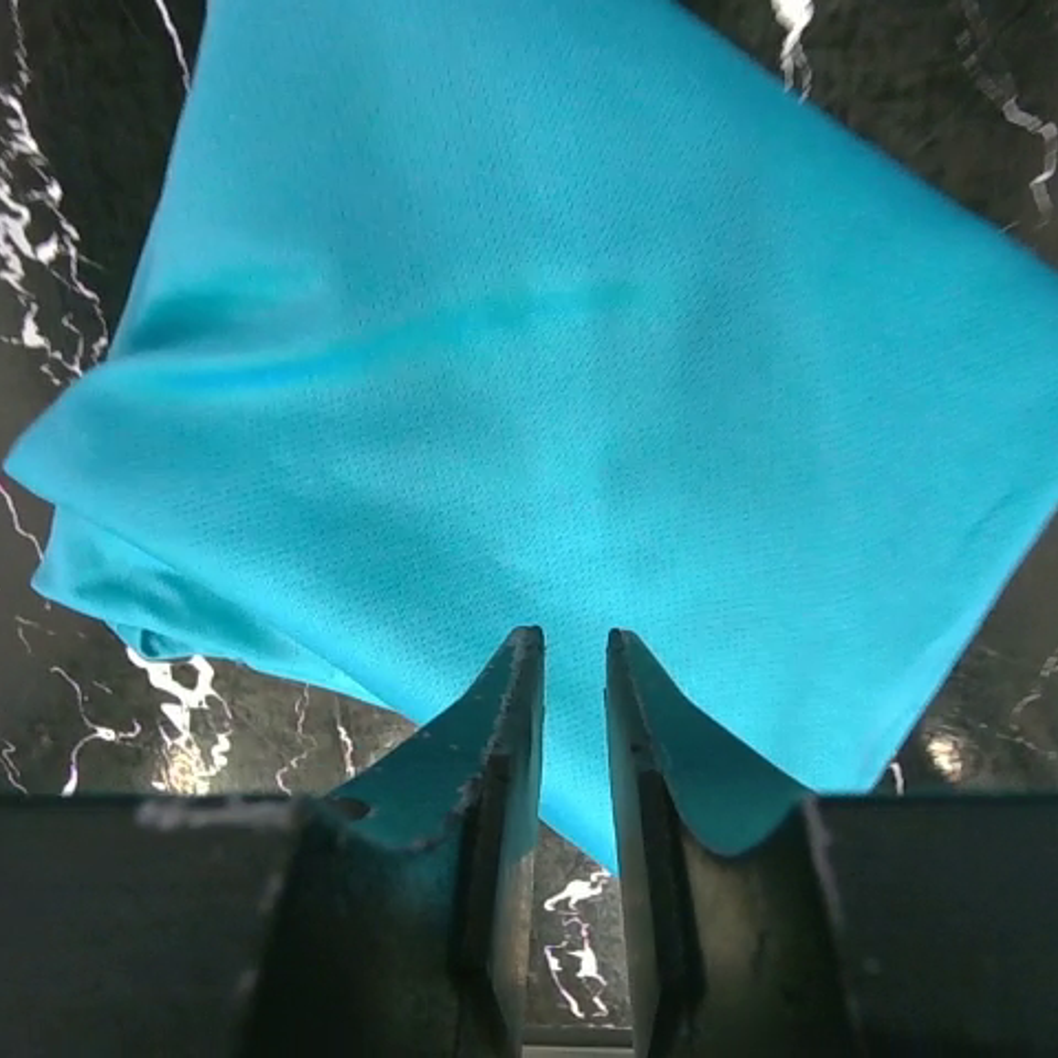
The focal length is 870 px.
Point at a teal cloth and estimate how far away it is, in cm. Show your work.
Position in the image: (525, 320)
Endpoints: (156, 214), (995, 594)
Size in the image = √((995 − 156)² + (594 − 214)²) = 921 px
Physical size ≈ 19.6 cm
Distance from the camera = focal length × physical size / size in the image = 870 × 19.6 / 921 = 18.5 cm
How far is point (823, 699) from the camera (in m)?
0.203
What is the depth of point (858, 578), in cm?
19.6
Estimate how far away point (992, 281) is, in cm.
17.7
